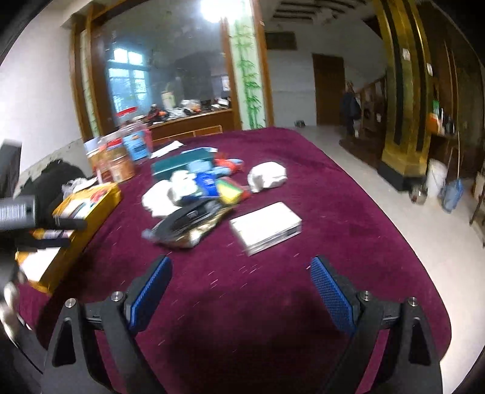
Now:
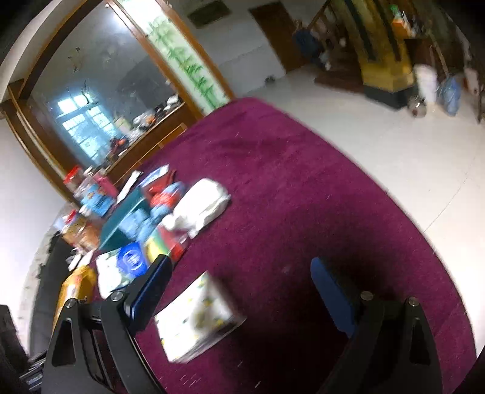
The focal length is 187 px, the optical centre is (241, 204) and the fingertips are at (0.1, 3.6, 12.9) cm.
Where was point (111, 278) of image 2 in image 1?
[185, 187]
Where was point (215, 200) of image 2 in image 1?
[281, 175]
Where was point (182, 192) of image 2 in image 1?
[243, 166]
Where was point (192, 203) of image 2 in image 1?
[267, 170]
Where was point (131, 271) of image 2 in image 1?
[207, 188]
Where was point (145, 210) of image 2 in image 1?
[212, 164]
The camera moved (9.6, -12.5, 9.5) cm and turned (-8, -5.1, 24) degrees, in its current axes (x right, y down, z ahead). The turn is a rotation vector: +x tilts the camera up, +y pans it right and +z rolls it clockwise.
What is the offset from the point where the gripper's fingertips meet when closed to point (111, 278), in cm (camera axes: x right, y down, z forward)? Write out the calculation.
Match in image 1: (185, 187)
Lens distortion: too large to triangulate
Depth by eye ≈ 18.5 cm
Right of the camera ≈ -16.9 cm
Down from the camera ≈ 9.6 cm
From the fingertips = (right, down, depth) - fingertips = (-16.9, 9.6, 18.5) - (0.1, 3.6, 12.9) = (-17.0, 6.0, 5.6) cm
If I closed now, would that point be between the fingertips? no
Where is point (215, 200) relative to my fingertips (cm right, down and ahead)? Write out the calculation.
Match in image 1: (281, 175)
Lens distortion: small
Without the rotation = (281, 175) rotated by (8, 5.1, -24) degrees = (278, 129)
Parallax in y = 129 - 200 = -71 px
Pixels from centre = 129 - 204 = -75 px
Depth = (focal length × move down - pixels from centre × move ahead) / parallax = (187 × (-12.5) - (-75) × 9.5) / (-71) = (-2337.5 - (-712.5)) / (-71) = -1625 / (-71) = 22.9 cm
Right of the camera = (x - centre x) × depth / focal length = (215 - 241) × 22.9 / 187 = -3.2 cm
Down from the camera = (y - centre y) × depth / focal length = (200 - 204) × 22.9 / 187 = -0.5 cm
From the fingertips = (right, down, depth) - fingertips = (-3.2, -0.5, 22.9) - (0.1, 3.6, 12.9) = (-3.3, -4.1, 10.0) cm
If I closed now, would that point be between the fingertips? no
